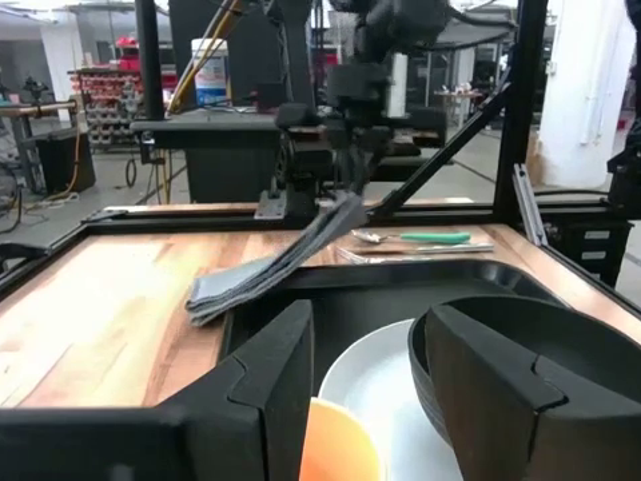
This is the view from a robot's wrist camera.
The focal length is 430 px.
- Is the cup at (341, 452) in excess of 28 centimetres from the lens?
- Nope
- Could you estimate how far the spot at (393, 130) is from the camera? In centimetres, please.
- Maybe 45.7 centimetres.
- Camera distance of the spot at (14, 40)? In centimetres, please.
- Roughly 448.6 centimetres from the viewpoint.
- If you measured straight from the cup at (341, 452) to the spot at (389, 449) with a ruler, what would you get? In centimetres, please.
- roughly 10.5 centimetres
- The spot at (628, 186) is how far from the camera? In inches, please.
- 30.1 inches.
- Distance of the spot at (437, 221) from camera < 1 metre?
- Yep
